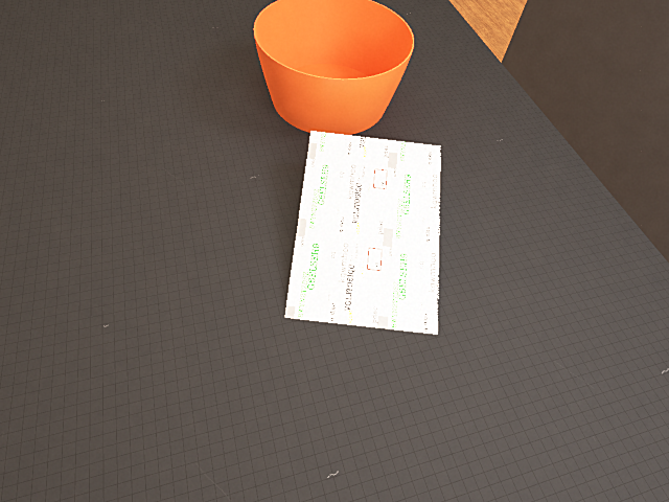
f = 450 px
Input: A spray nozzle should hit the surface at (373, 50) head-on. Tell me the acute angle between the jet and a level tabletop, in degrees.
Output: 12
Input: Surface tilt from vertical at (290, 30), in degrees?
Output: 11
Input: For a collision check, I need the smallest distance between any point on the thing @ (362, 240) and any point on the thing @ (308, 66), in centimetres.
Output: 3.7
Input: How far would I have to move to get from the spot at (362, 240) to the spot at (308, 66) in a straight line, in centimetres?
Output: 27.8
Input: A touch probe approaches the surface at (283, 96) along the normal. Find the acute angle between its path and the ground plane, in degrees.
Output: 12
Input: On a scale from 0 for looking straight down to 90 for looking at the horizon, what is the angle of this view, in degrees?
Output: 36
